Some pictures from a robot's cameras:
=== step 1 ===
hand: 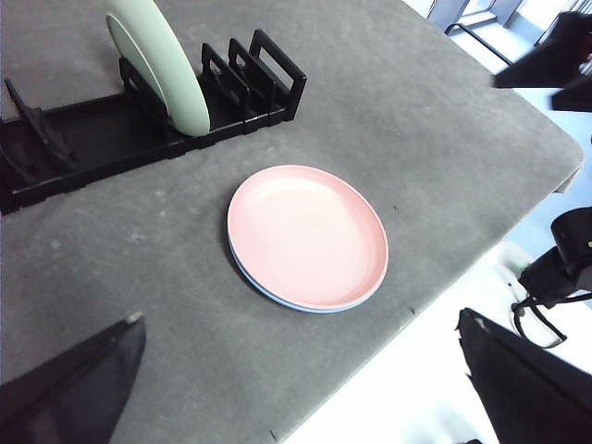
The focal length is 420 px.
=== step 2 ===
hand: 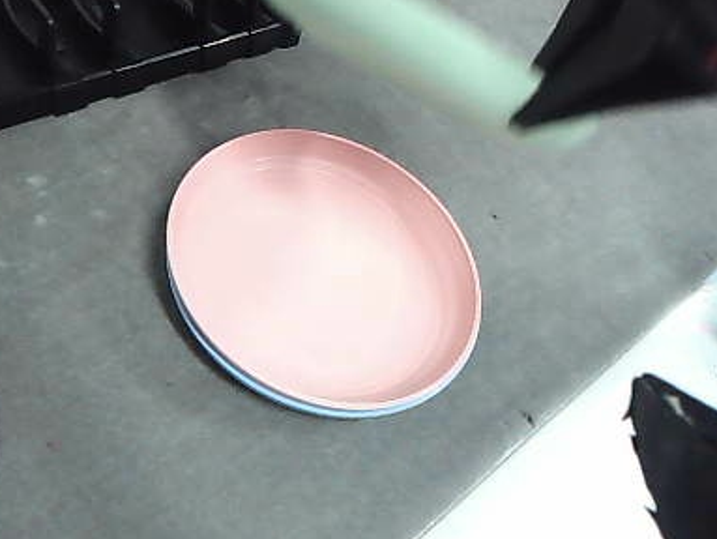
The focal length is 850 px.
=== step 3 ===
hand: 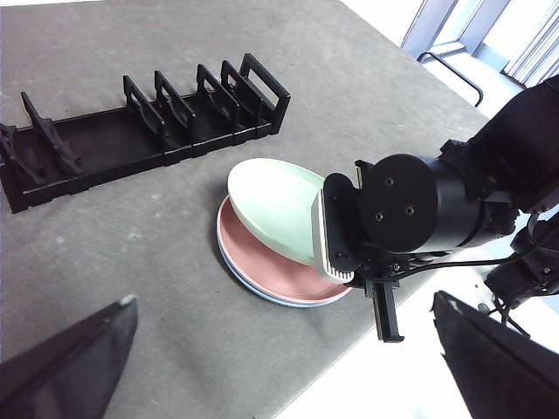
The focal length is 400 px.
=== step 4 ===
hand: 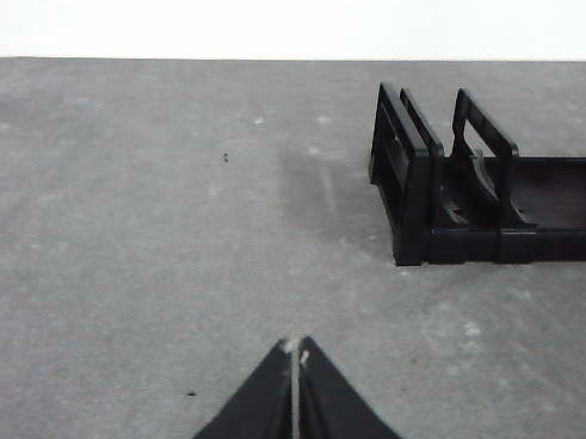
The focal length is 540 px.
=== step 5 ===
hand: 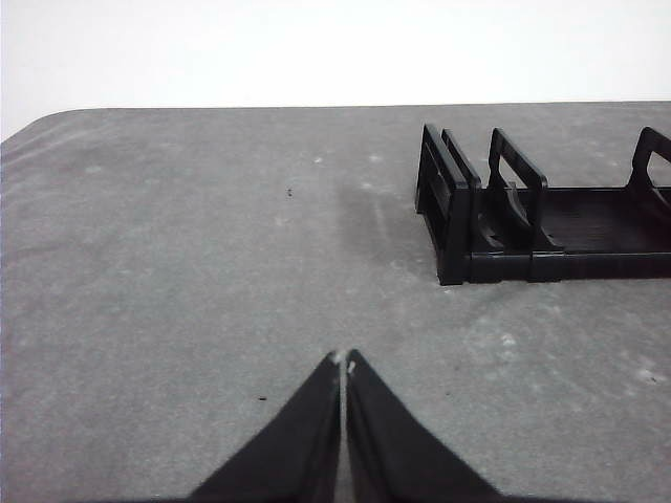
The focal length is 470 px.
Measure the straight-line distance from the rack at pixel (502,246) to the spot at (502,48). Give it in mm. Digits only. 460
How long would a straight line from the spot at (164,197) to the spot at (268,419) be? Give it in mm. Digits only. 285
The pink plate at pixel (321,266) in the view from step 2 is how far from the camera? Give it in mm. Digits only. 544
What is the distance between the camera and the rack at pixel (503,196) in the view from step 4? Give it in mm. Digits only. 341
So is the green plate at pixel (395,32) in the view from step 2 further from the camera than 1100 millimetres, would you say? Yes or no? No.
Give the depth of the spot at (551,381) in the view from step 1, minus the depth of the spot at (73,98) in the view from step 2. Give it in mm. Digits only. -469
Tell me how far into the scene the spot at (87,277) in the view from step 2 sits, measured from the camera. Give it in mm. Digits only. 492
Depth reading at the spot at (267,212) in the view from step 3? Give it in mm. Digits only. 479
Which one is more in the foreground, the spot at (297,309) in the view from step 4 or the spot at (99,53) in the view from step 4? spot at (297,309) in the view from step 4
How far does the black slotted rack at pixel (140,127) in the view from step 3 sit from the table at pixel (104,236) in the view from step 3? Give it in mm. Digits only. 192
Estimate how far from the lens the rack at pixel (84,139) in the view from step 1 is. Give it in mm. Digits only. 516
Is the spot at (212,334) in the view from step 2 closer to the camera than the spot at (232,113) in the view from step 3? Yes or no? Yes.
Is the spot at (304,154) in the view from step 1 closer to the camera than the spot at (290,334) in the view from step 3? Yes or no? No.
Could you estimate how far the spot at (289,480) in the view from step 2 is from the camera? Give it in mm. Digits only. 464
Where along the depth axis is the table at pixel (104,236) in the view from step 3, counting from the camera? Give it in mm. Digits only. 472
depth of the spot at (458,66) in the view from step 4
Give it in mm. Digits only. 700
